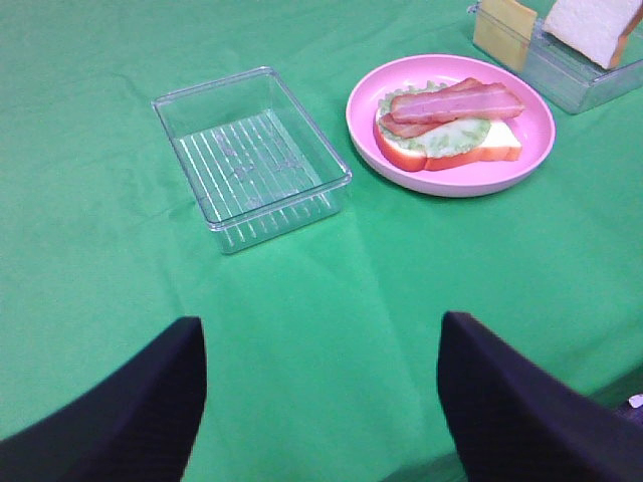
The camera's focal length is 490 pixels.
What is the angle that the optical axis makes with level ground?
About 53°
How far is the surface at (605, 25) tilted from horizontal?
About 79°
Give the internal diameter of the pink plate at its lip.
About 8 inches
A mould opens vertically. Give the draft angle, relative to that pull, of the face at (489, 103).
About 82°
